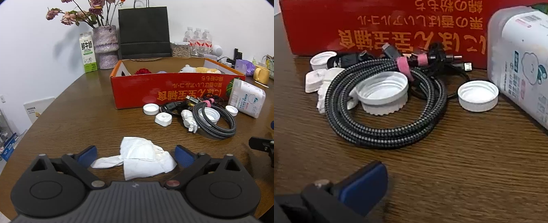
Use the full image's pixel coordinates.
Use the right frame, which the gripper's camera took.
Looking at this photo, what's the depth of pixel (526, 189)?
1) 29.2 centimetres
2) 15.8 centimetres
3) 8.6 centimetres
2) 15.8 centimetres

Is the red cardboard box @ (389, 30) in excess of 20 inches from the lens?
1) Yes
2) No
2) No

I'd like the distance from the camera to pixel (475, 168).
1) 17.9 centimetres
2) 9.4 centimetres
1) 17.9 centimetres

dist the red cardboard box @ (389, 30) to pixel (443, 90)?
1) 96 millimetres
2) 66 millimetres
1) 96 millimetres

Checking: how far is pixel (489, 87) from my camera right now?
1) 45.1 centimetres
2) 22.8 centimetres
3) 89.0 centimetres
2) 22.8 centimetres

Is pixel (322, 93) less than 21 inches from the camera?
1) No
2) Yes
2) Yes

